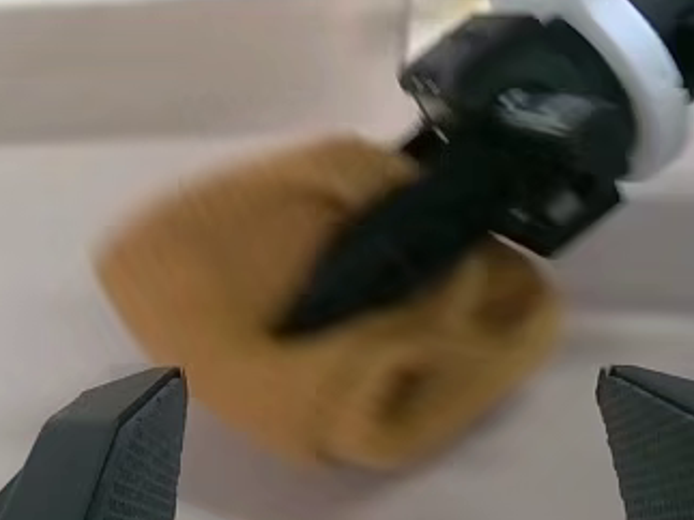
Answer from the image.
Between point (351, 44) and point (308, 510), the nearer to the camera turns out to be point (308, 510).
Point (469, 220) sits 21.7 cm from the camera.
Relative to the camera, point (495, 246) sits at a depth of 23.1 cm.
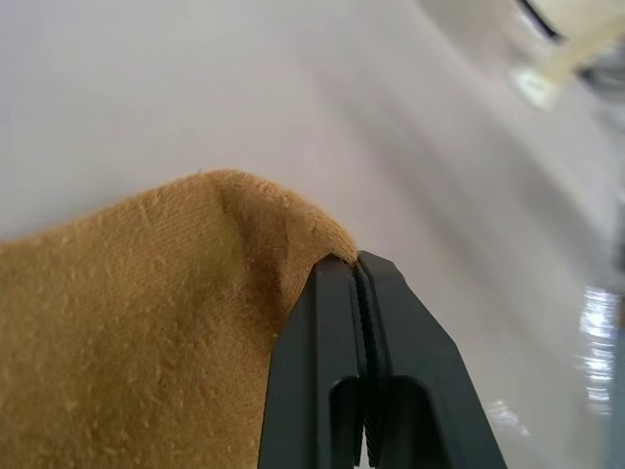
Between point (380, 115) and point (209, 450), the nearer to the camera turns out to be point (209, 450).
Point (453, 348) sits 6.3 cm from the camera.
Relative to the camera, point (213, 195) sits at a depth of 11.0 cm.
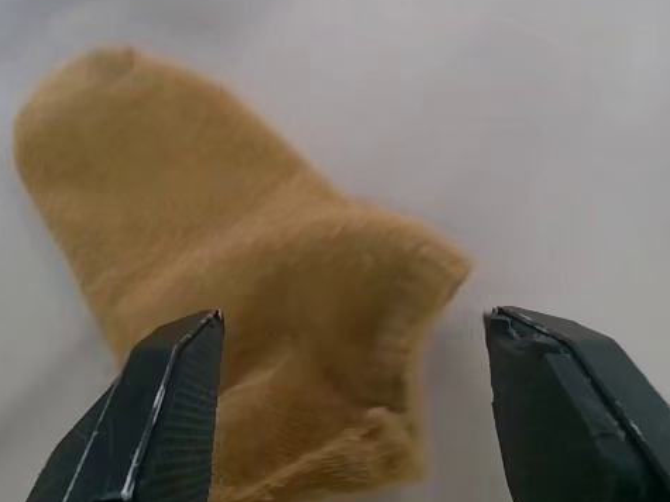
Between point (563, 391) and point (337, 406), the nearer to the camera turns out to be point (563, 391).
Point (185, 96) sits 15.3 cm from the camera.
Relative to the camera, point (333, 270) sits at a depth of 10.5 cm.
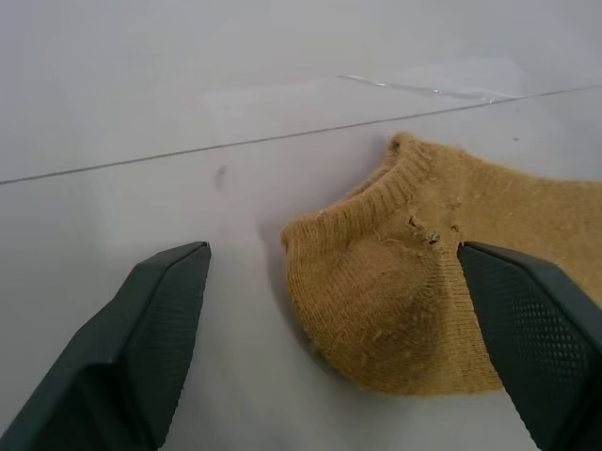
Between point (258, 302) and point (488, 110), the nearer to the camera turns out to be point (258, 302).
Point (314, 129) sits 14.3 cm from the camera.
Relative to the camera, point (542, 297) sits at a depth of 6.7 cm.
